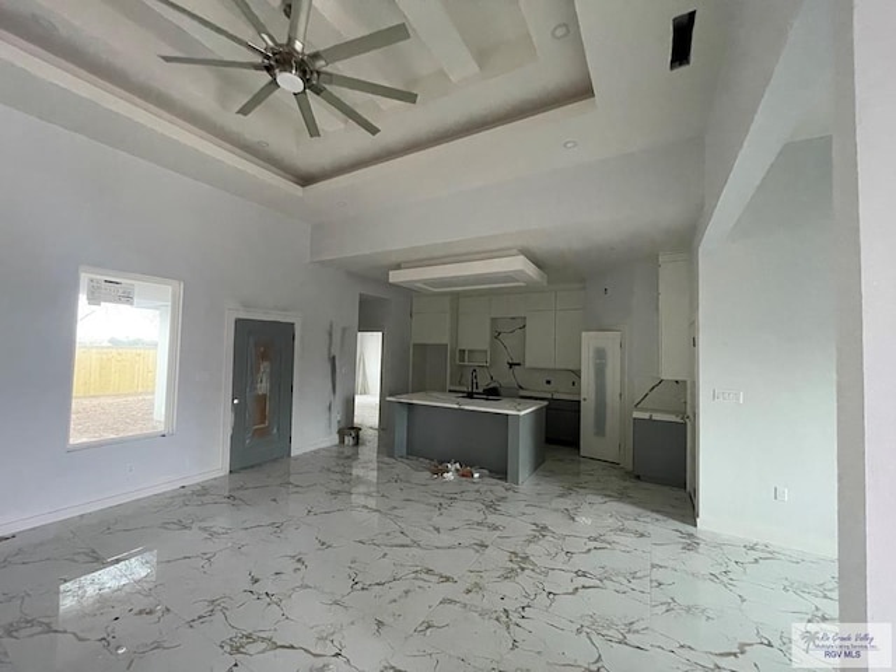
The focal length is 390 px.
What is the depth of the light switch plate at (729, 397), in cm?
320.1
